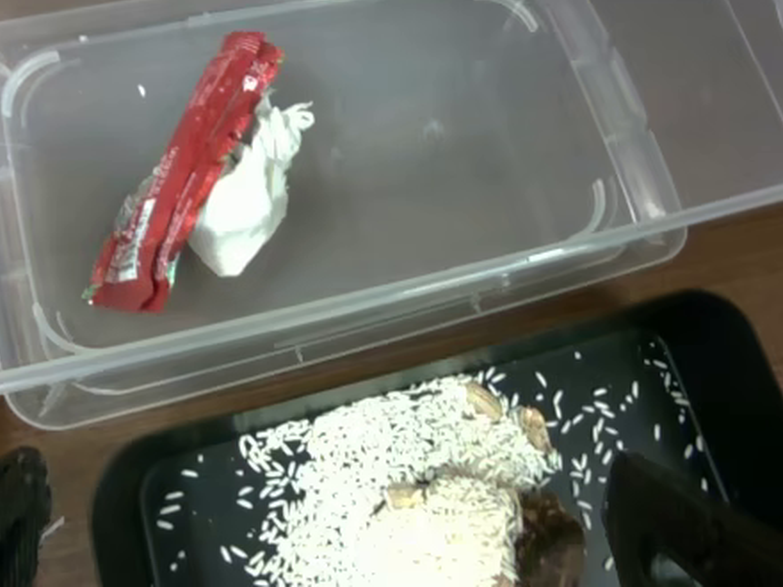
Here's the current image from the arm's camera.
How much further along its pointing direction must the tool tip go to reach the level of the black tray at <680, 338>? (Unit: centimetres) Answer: Approx. 15.4cm.
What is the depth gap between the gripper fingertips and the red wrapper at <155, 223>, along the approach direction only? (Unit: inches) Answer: Approx. 5.0in.
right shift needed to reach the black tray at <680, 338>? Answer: Yes.
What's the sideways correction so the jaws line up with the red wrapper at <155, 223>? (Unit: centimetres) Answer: Left: 6.3cm.
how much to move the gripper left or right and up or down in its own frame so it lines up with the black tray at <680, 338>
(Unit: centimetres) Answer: Right: 16.1cm and down: 6.9cm.
